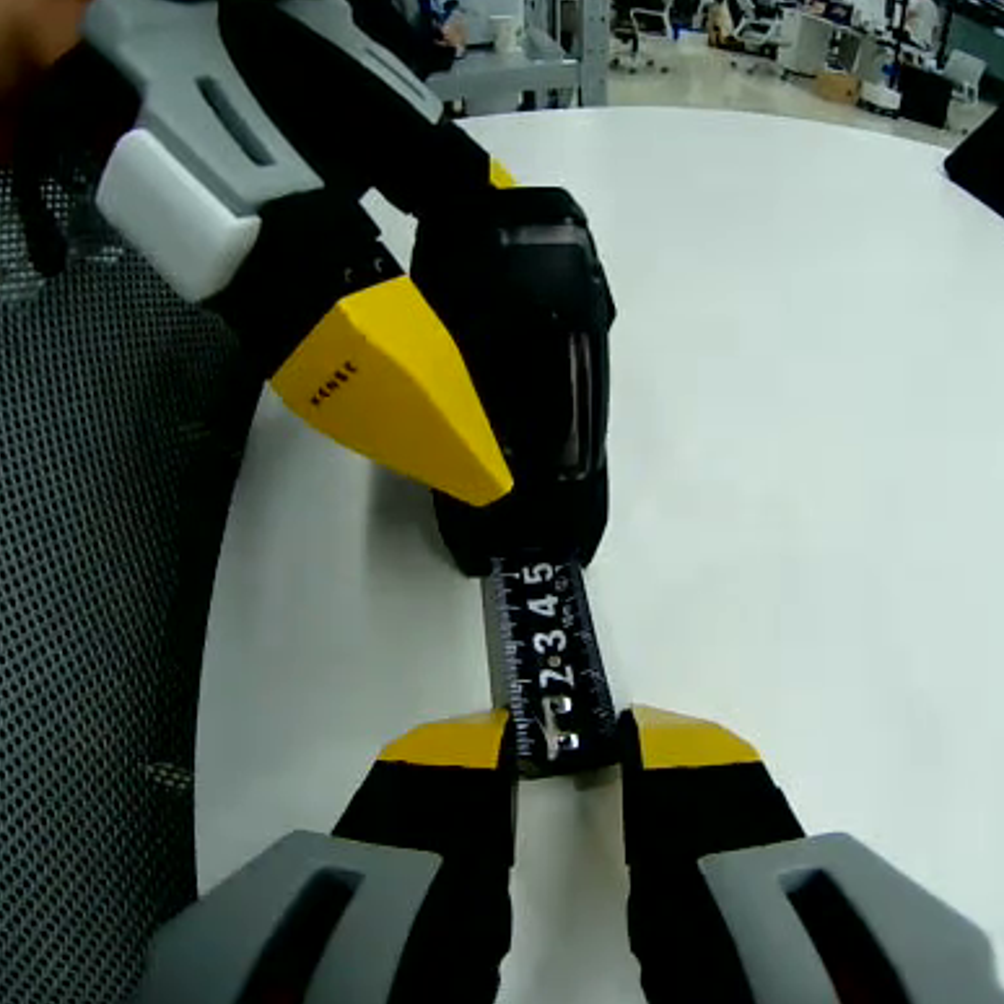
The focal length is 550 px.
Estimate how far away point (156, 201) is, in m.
0.065
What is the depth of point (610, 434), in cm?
18.5
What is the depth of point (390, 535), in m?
0.160
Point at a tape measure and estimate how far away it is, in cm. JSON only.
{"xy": [540, 626], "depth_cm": 12.9}
